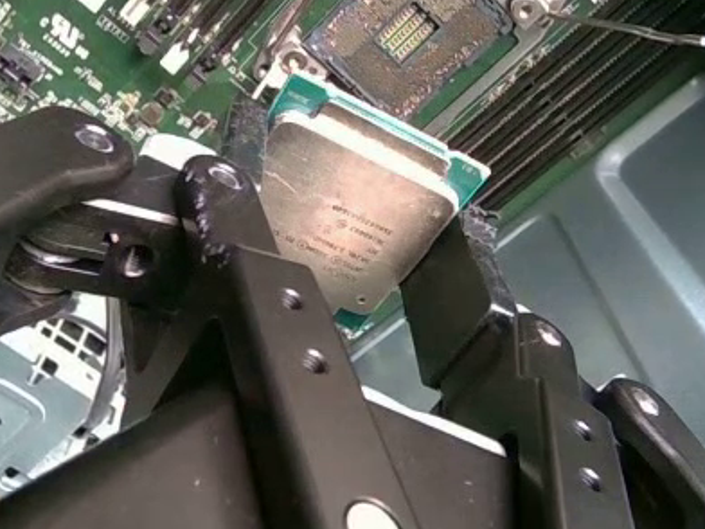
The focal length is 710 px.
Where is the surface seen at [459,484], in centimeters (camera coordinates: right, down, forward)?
(1.3, 2.6, 8.8)

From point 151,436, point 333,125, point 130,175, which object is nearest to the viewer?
point 151,436

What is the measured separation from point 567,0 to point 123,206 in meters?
0.208

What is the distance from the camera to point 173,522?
6.4 cm

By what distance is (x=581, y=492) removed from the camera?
0.088m

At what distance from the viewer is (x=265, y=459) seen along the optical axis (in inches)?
2.82

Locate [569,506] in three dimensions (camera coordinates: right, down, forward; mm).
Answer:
(25, 28, 85)

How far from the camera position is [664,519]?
10.6 centimetres

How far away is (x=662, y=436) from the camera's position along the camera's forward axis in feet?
0.361

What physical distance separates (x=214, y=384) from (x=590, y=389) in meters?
0.068

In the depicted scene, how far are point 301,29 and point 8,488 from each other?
20.8 centimetres

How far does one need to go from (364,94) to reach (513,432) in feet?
0.622

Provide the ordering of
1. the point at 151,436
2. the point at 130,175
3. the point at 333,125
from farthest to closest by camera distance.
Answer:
the point at 333,125, the point at 130,175, the point at 151,436

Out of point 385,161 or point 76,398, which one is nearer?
point 385,161

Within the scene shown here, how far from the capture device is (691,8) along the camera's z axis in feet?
0.849

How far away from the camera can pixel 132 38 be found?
0.257 m

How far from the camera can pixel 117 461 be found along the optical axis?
0.217 ft

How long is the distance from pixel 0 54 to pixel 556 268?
0.225 m

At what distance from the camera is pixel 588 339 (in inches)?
9.34

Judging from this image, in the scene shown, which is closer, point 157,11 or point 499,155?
point 157,11

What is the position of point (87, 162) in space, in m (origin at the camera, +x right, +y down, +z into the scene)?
(-0.037, -0.014, 0.097)

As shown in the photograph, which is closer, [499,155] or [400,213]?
[400,213]

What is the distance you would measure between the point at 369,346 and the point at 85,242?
0.786ft
